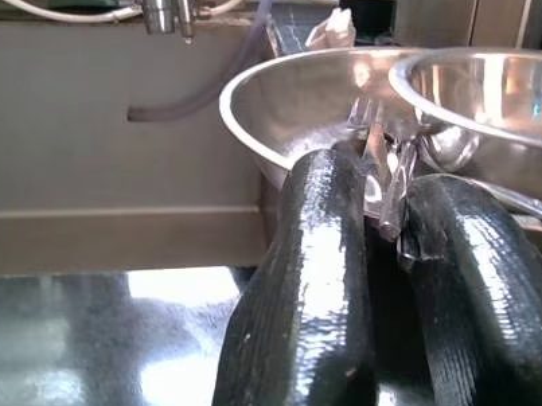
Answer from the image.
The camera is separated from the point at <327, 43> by 37.0 cm.
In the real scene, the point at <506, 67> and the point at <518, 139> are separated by 9.5 cm, point to point.
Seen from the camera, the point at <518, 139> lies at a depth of 16.6 cm.
